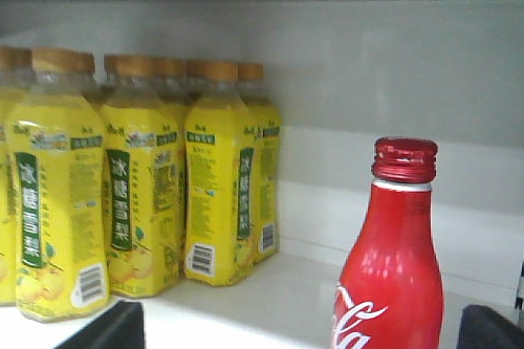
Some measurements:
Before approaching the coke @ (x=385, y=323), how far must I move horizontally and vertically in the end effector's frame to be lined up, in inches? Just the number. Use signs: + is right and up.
(1.5, -2.3)
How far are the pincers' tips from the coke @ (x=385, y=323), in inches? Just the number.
4.6
